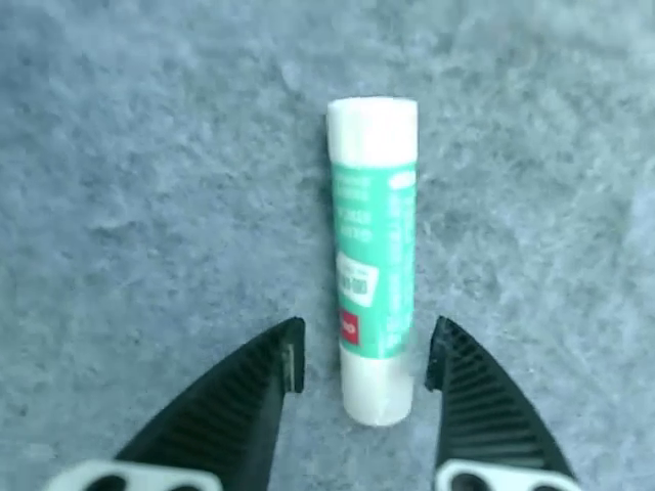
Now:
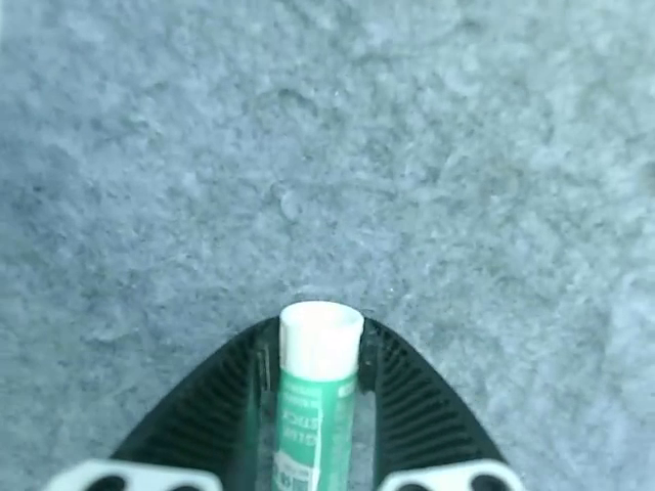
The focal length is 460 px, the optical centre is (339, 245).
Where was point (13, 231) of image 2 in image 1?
[7, 112]
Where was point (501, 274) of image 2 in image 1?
[518, 159]
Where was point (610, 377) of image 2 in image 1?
[626, 272]
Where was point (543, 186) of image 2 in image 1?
[566, 55]
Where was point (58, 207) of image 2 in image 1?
[50, 83]
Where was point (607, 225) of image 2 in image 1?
[632, 103]
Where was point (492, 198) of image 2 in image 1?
[510, 71]
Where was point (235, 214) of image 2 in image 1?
[236, 90]
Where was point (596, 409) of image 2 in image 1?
[609, 305]
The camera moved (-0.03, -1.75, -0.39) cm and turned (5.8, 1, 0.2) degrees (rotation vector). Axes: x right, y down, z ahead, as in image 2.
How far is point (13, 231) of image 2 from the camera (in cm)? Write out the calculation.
Same point in image 1: (7, 112)
Lens distortion: small
Without the rotation = (7, 112) rotated by (-5.8, -1, -0.2) degrees = (2, 161)
Shift in y = 161 − 231 = -70 px
Pixels from centre = 161 − 245 = -84 px
Depth = (focal length × move down − pixels from centre × move ahead) / shift = (460 × (-1.75) − (-84) × (-0.39)) / (-70) = (-805 − 32.76) / (-70) = -837.76 / (-70) = 12.0 cm
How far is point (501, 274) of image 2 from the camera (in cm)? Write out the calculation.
Same point in image 1: (518, 159)
Lens distortion: small
Without the rotation = (518, 159) rotated by (-5.8, -1, -0.2) degrees = (506, 206)
Shift in y = 206 − 274 = -68 px
Pixels from centre = 206 − 245 = -39 px
Depth = (focal length × move down − pixels from centre × move ahead) / shift = (460 × (-1.75) − (-39) × (-0.39)) / (-68) = (-805 − 15.21) / (-68) = -820.21 / (-68) = 12.1 cm
